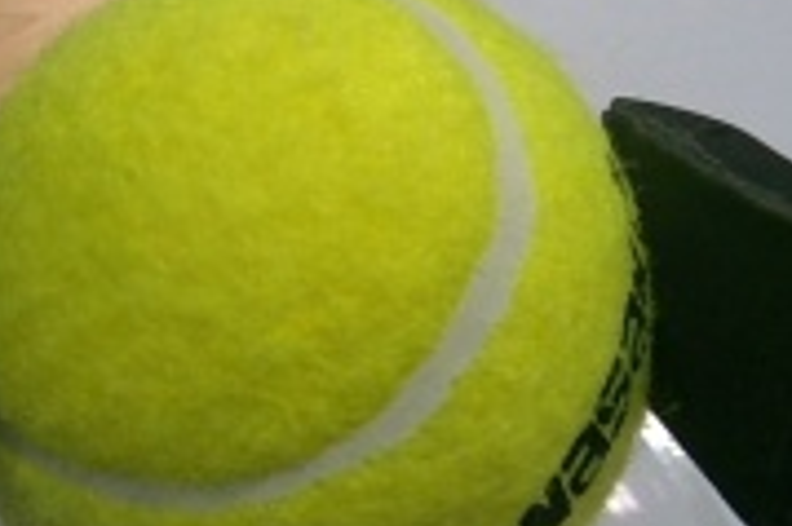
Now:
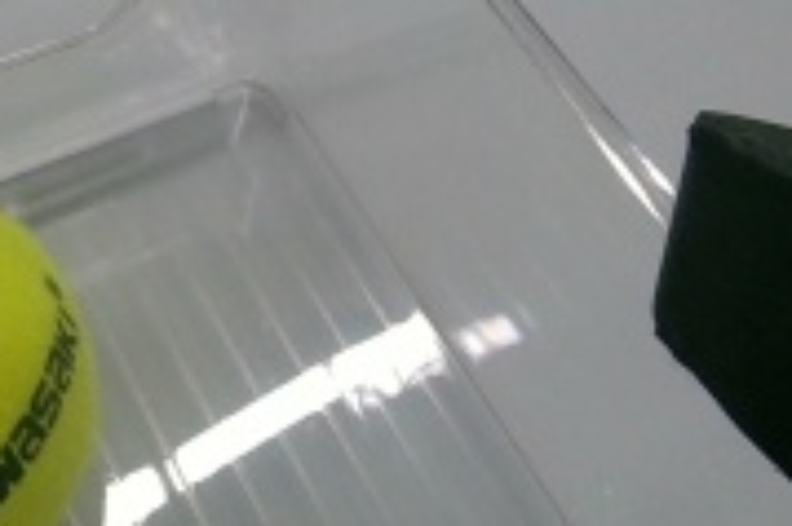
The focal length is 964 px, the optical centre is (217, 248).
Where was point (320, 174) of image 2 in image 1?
hidden
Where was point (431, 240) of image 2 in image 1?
hidden
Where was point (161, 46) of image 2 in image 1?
hidden
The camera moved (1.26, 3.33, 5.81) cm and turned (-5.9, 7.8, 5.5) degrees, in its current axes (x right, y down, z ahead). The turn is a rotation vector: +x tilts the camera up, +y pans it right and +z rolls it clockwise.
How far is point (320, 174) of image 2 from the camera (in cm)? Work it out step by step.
Same point in image 1: hidden, so can't triangulate
Depth by eye ≈ 21.1 cm
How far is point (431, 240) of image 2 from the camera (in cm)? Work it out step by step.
Same point in image 1: hidden, so can't triangulate
Depth by eye ≈ 20.6 cm
